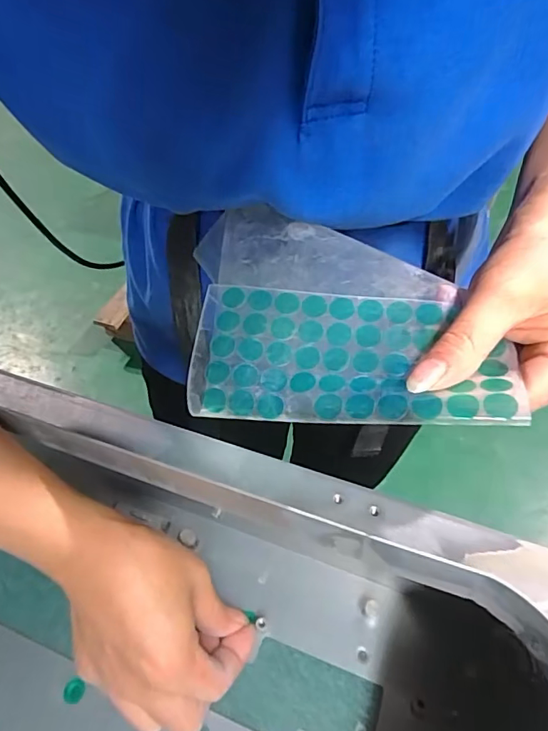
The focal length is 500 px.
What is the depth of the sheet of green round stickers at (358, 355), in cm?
21.8
